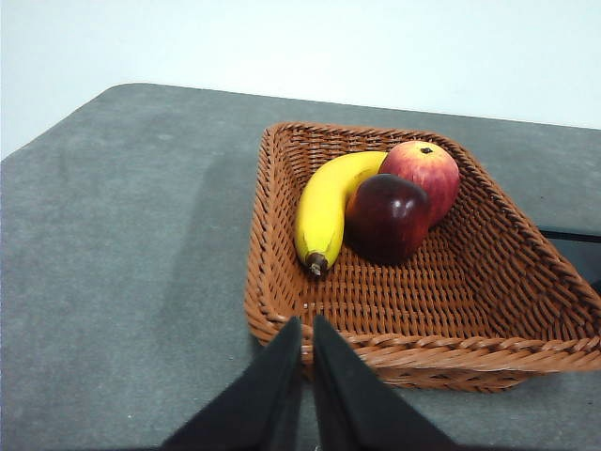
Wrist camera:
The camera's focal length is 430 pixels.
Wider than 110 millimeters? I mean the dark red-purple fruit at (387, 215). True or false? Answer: False
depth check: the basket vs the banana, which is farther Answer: banana
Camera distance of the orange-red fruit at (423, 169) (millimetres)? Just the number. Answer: 339
